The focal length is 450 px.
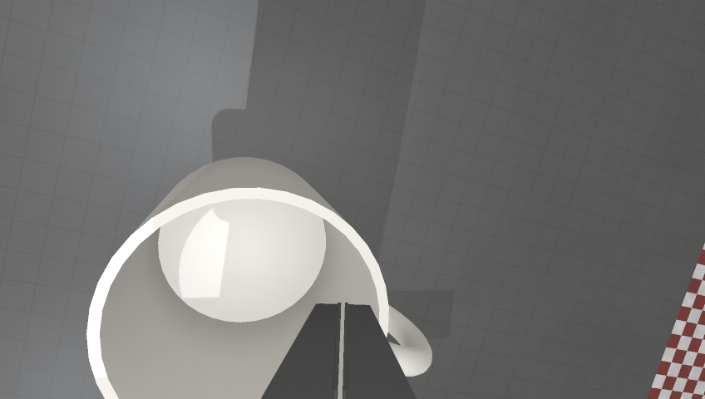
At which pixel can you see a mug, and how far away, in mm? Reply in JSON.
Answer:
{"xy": [231, 288], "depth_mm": 210}

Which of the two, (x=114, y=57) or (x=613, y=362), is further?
(x=613, y=362)

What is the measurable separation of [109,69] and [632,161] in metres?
0.271

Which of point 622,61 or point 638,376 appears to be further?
point 638,376

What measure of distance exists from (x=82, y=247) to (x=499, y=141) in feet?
0.668

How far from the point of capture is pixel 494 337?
0.255m

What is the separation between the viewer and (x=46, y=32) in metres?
0.178

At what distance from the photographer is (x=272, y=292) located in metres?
0.215

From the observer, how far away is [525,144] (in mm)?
238

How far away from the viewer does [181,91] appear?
0.635 feet

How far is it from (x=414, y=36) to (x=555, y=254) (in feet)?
0.474

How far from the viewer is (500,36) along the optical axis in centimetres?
22.4

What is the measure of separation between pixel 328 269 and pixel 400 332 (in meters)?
0.042

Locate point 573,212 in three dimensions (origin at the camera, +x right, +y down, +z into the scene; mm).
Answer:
(124, 7, 253)

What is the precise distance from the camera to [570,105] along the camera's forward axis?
0.240 m

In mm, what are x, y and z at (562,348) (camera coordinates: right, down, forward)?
(125, 89, 268)

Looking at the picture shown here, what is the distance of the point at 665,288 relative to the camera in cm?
28.0

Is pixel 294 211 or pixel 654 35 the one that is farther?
pixel 654 35
